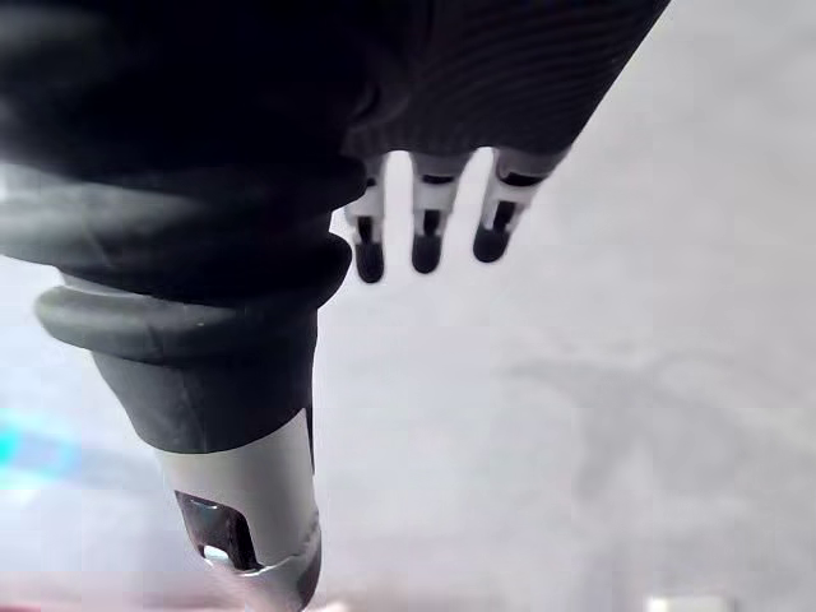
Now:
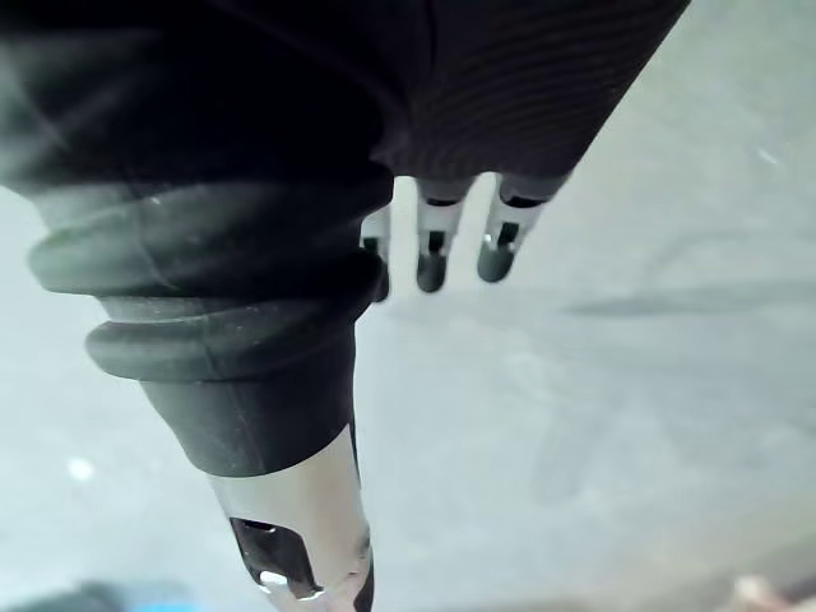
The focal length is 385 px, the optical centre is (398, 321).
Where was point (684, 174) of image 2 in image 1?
[441, 294]
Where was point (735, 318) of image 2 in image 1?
[429, 401]
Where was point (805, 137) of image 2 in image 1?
[563, 292]
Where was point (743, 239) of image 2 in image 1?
[465, 351]
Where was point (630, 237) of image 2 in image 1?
[376, 326]
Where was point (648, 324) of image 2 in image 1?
[360, 387]
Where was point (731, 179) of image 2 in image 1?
[478, 307]
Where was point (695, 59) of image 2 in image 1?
hidden
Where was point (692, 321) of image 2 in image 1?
[395, 395]
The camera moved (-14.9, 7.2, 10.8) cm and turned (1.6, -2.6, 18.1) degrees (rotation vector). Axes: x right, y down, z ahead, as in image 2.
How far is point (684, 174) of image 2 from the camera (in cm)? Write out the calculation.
Match in image 1: (441, 294)
Lens distortion: small
Without the rotation = (441, 294) rotated by (-1.6, 2.6, -18.1) degrees = (449, 290)
Parallax in x = 449 - 684 = -235 px
Pixels from centre = 449 - 398 = 51 px
Depth = (focal length · move right - pixels from centre · move ahead) / parallax = (385 · (-14.9) - 51 · 10.8) / (-235) = (-5736.5 - 550.8) / (-235) = -6287.3 / (-235) = 26.8 cm
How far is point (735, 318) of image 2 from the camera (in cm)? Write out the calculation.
Match in image 1: (429, 401)
Lens distortion: small
Without the rotation = (429, 401) rotated by (-1.6, 2.6, -18.1) degrees = (472, 396)
Parallax in x = 472 - 735 = -263 px
Pixels from centre = 472 - 398 = 74 px
Depth = (focal length · move right - pixels from centre · move ahead) / parallax = (385 · (-14.9) - 74 · 10.8) / (-263) = (-5736.5 - 799.2) / (-263) = -6535.7 / (-263) = 24.9 cm
